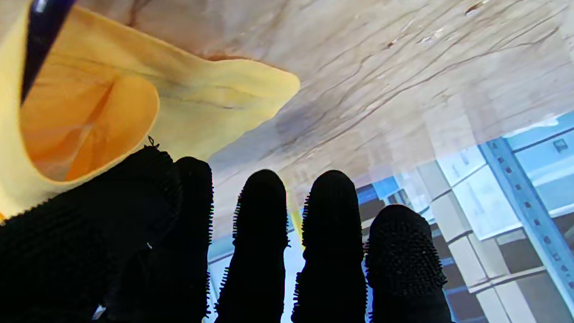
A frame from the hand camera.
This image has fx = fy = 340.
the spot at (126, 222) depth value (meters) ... 0.07
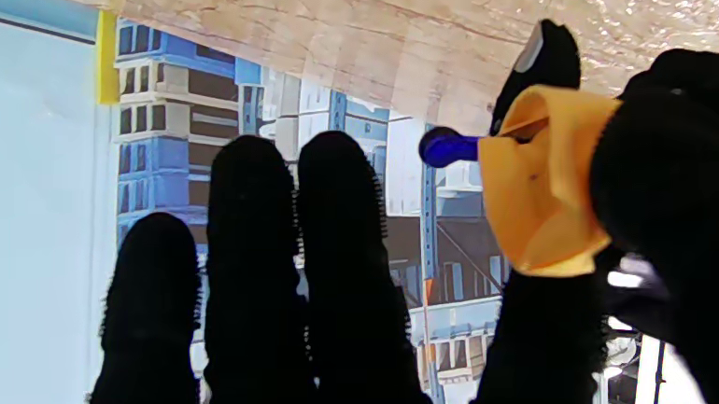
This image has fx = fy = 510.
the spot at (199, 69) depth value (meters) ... 0.41
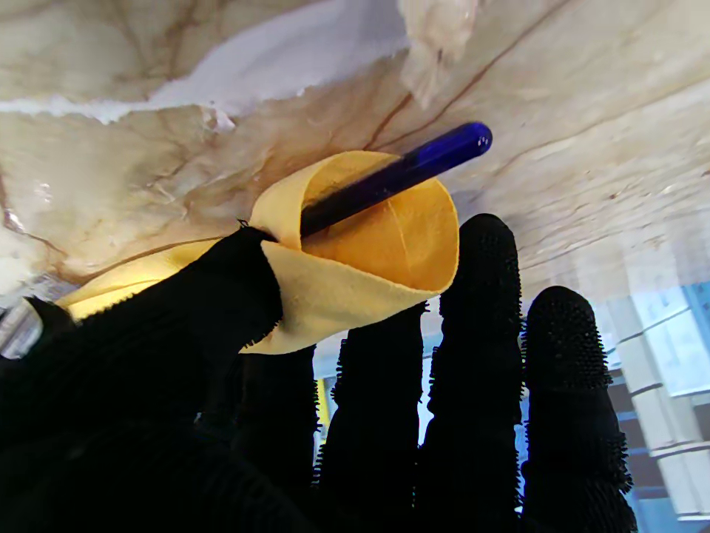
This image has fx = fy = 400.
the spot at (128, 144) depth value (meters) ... 0.07
